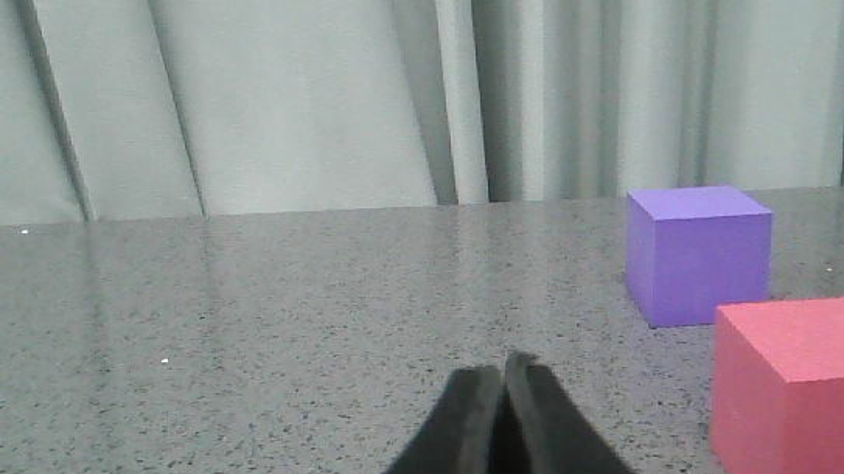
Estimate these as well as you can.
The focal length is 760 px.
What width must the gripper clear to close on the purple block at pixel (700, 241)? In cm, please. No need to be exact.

8

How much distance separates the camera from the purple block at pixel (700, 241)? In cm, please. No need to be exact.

39

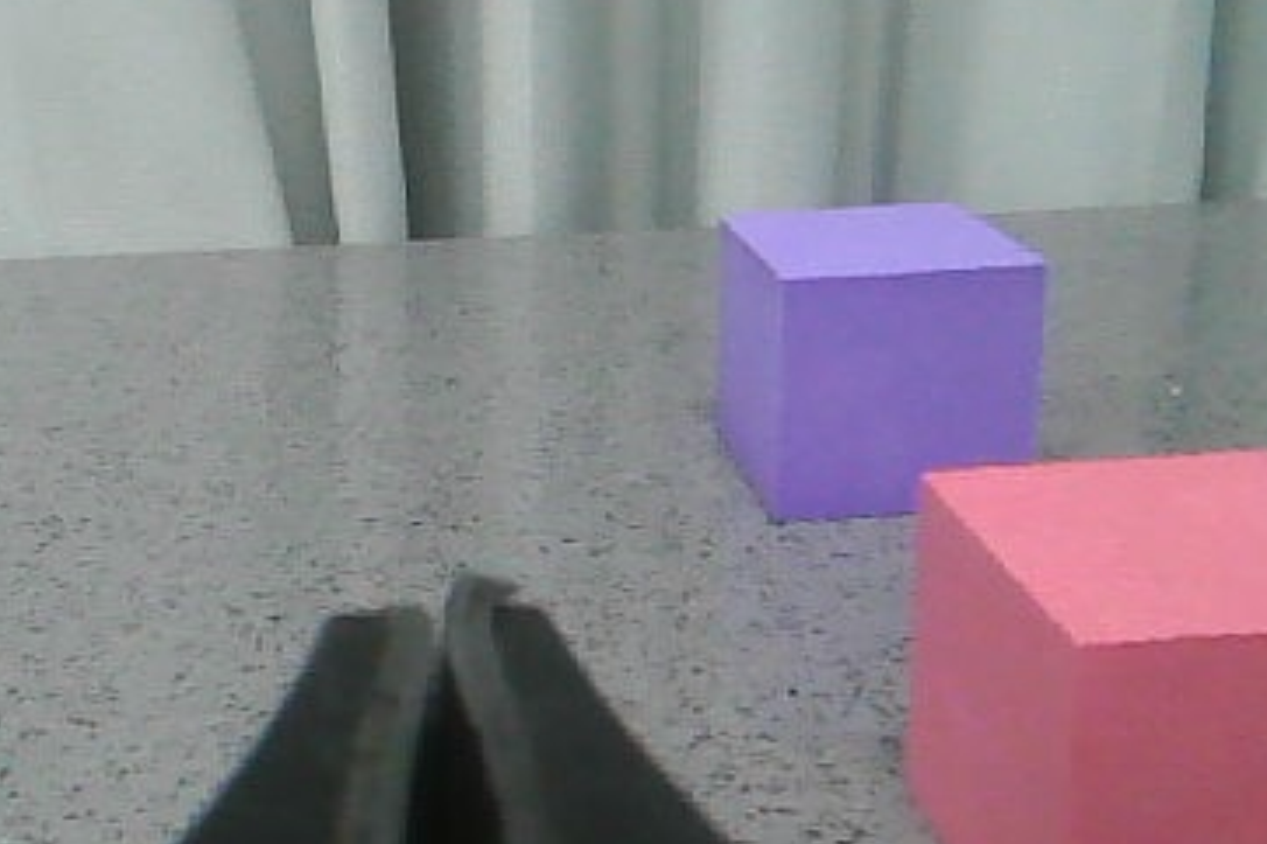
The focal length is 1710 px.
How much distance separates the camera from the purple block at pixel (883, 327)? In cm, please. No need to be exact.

39

